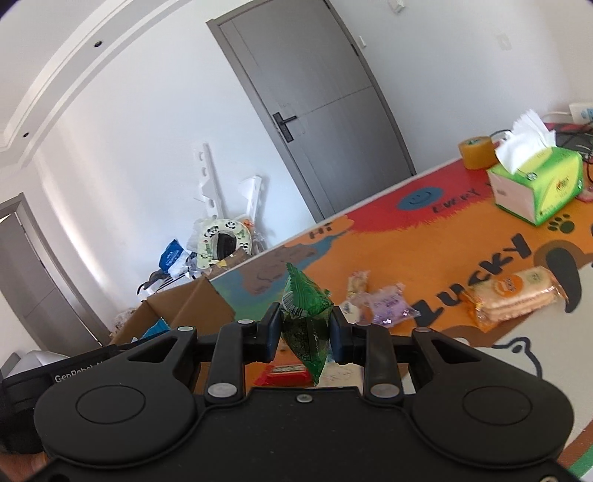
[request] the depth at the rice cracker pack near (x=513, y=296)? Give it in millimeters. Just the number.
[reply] 183
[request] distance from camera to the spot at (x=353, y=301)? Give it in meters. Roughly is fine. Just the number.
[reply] 0.29
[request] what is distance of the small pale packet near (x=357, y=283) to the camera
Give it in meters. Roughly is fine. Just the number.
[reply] 0.34
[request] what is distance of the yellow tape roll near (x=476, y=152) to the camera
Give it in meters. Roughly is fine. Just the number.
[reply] 0.46
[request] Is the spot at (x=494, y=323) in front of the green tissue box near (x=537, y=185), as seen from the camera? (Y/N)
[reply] Y
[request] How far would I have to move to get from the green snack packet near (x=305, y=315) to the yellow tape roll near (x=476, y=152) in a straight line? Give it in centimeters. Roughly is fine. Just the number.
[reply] 53
